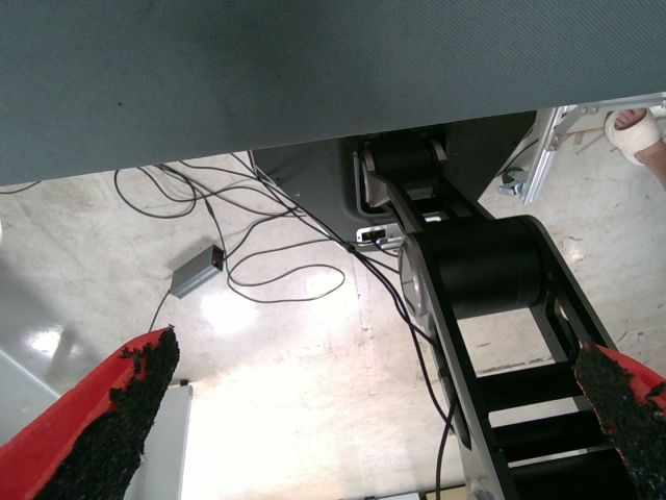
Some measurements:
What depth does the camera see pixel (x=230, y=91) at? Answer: Somewhere near 16.1 cm.
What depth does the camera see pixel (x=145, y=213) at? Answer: Somewhere near 102.8 cm.
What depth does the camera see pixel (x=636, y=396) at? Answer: Somewhere near 7.6 cm.
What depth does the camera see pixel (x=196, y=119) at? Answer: Somewhere near 16.6 cm.
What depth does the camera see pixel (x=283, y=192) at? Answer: Somewhere near 89.0 cm.
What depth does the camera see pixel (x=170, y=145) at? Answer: Somewhere near 17.2 cm.
